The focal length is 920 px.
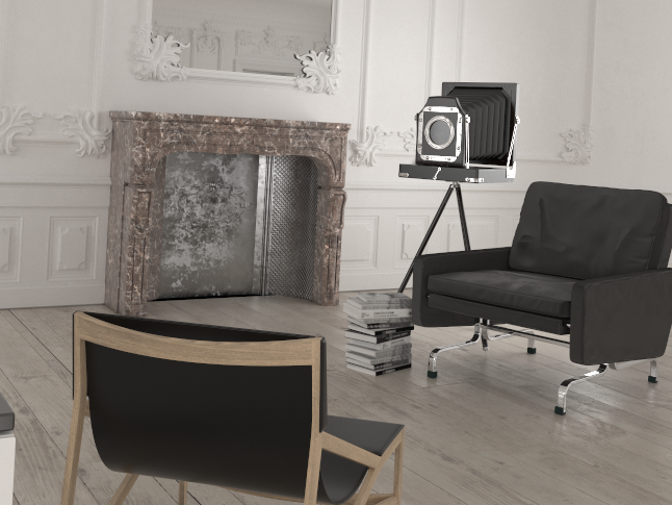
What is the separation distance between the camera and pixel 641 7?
318 inches

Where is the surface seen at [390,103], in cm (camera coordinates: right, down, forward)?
(41, -113, 690)

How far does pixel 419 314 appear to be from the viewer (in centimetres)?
459

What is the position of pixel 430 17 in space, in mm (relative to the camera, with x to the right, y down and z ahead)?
(730, -1818, 6964)

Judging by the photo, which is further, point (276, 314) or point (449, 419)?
point (276, 314)

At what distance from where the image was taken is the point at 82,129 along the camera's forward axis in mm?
5779

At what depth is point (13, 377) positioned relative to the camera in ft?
14.1

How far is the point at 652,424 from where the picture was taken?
4017 millimetres

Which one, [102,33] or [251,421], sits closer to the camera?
[251,421]

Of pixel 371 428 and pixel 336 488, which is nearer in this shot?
pixel 336 488

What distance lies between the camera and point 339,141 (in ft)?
20.3

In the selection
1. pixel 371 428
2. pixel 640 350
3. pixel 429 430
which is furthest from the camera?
pixel 640 350

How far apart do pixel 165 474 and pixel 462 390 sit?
2.48 metres

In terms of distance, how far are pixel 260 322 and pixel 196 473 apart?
3642 mm

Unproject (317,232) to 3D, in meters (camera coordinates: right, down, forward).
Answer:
(-0.12, -0.14, 6.36)

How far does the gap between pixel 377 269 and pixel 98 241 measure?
83.7 inches

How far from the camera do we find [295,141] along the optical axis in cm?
603

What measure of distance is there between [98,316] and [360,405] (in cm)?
227

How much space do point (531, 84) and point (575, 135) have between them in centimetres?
66

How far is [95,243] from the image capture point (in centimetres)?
595

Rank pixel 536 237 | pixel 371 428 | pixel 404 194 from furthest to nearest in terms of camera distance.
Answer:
pixel 404 194
pixel 536 237
pixel 371 428

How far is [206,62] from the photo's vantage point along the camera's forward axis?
6.14 metres

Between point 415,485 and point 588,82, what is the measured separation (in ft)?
18.1
